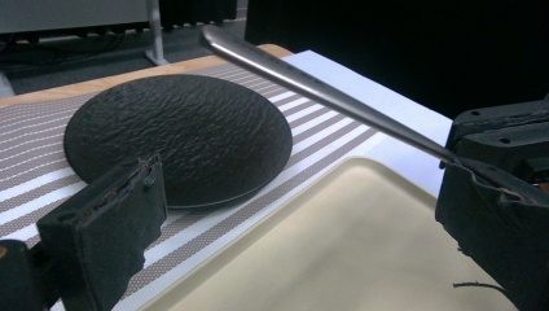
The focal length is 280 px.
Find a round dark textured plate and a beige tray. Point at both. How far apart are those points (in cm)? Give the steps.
Round dark textured plate: pixel (193, 118), depth ≈ 31.1 cm
Beige tray: pixel (351, 250), depth ≈ 22.7 cm
Difference across the image ≈ 19.2 cm
Depth difference = 31.1 − 22.7 = 8.4 cm
Straight-line distance = √(difference across the image² + depth difference²) = √(19.2² + 8.4²) = 21.0 cm
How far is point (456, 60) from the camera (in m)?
0.851
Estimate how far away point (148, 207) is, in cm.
8.0
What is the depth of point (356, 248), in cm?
23.0
